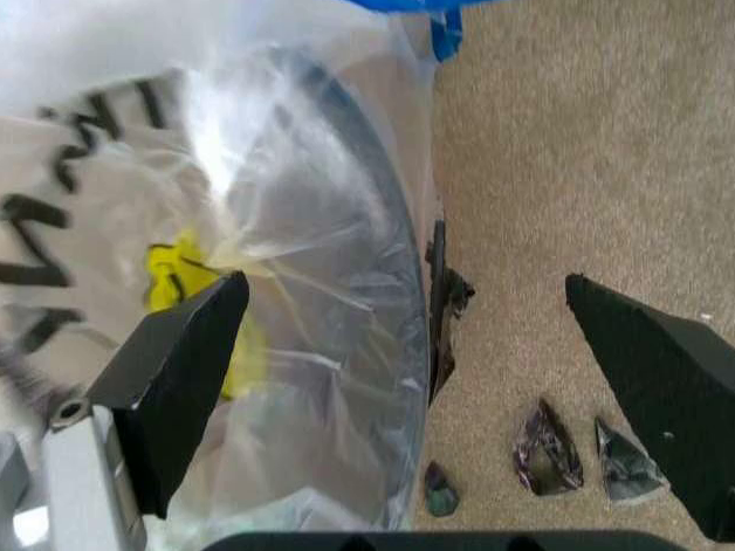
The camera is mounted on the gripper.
**Along the viewing direction, how far away is the spot at (529,236)?**
approx. 37.8 centimetres

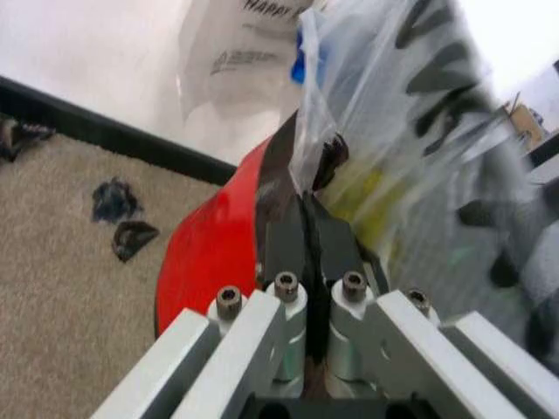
**Along the viewing direction, how far away is the spot at (192,51)?**
approx. 27.4 centimetres

